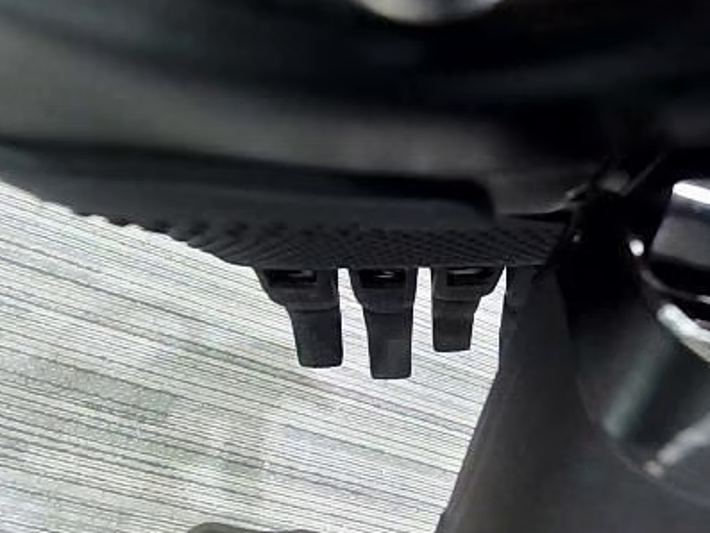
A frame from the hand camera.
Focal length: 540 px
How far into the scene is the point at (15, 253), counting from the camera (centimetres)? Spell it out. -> Fifty-three centimetres
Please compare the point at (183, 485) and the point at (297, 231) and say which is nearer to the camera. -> The point at (297, 231)
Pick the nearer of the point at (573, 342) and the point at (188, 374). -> The point at (573, 342)
